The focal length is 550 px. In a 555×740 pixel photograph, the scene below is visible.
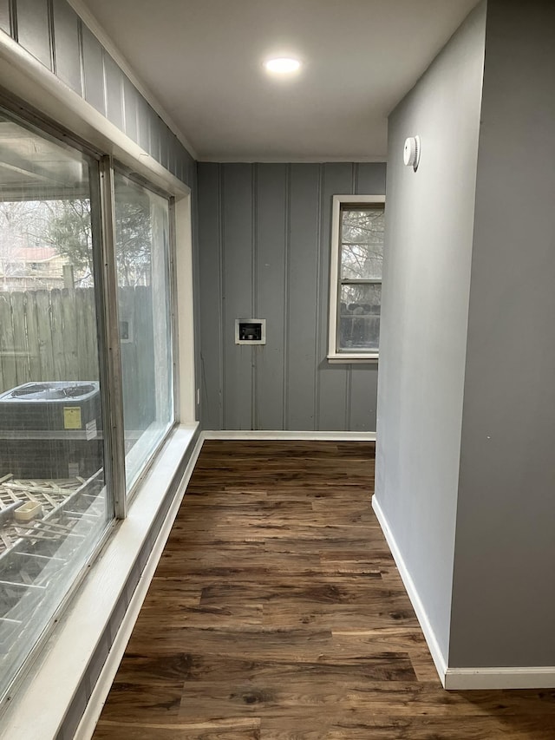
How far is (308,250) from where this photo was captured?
177 inches

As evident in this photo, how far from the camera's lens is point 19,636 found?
1592mm

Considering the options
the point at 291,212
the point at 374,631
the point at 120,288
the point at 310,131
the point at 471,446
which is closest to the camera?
the point at 471,446

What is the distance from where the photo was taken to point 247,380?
4680 millimetres

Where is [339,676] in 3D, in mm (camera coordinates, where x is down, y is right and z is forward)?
(1119, 227, 2004)

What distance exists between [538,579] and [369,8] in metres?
1.97

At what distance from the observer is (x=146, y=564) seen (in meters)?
2.60

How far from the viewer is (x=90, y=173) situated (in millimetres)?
2213

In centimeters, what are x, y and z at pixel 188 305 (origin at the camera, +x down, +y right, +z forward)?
(-48, -67, 411)

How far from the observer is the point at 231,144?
12.6ft

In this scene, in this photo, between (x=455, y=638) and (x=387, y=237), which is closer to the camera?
(x=455, y=638)

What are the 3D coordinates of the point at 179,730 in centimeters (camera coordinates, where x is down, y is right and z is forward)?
(116, -31, 176)

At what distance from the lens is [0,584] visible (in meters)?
1.50

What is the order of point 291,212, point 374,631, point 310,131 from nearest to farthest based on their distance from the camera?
point 374,631, point 310,131, point 291,212

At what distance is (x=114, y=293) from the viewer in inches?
95.0

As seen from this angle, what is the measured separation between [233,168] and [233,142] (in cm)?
58

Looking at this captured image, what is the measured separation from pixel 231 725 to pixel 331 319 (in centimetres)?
326

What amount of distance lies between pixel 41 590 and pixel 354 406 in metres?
3.30

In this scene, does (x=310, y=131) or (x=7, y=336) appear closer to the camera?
(x=7, y=336)

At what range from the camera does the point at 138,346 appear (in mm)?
3033

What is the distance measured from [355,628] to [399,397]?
1.06m

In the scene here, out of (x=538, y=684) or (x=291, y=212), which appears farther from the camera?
(x=291, y=212)

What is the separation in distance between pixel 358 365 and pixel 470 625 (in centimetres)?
287
